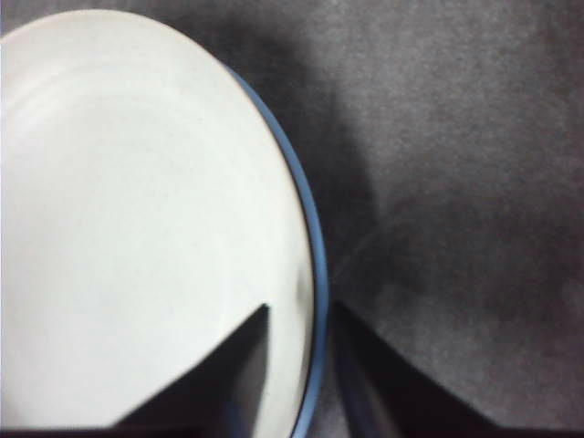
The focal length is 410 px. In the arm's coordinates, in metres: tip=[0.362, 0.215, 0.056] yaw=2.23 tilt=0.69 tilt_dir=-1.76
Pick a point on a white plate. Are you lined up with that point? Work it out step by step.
White plate: at (137, 229)
Where the gripper would land if lowered vertically: (302, 316)
Error right in the image ≈ -0.081 m
Error up in the image ≈ 0.030 m
Image right, in the arm's axes = (cos(yaw), sin(yaw)) = (cos(2.23), sin(2.23)) = (-0.612, 0.790)
Image up, in the arm's axes = (-sin(yaw), cos(yaw)) = (-0.790, -0.612)
Move = error right * image right + error up * image up = -0.081 * (-0.612, 0.790) + 0.030 * (-0.790, -0.612) = (0.026, -0.082) m
Target = tip + move = (0.362, 0.215) + (0.026, -0.082) = (0.388, 0.133) m
Length of the move = sqrt(0.026^2 + (-0.082)^2) = 0.086 m
Lined up (within 0.02 m)? 0.086 >= 0.02, so no
